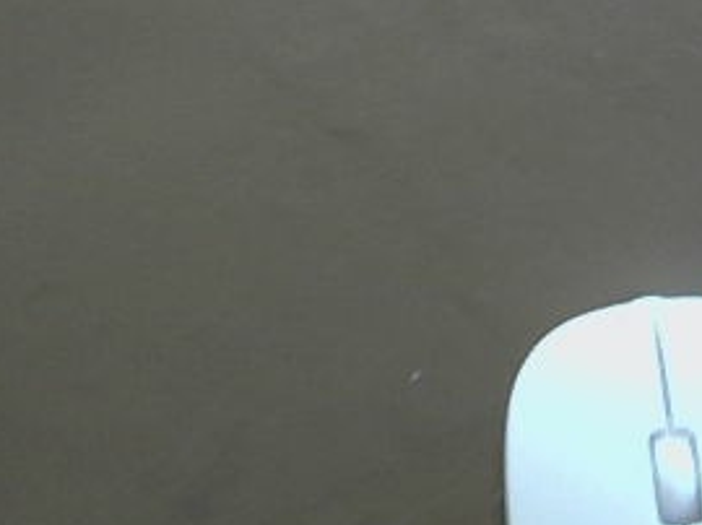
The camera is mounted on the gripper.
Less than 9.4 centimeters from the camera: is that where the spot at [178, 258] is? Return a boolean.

false

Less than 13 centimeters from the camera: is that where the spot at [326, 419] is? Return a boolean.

false

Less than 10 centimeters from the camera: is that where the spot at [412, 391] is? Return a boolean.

false

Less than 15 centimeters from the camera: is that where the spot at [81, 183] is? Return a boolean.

false

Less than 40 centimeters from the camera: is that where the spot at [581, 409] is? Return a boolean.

true

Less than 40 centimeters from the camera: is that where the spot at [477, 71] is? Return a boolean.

true

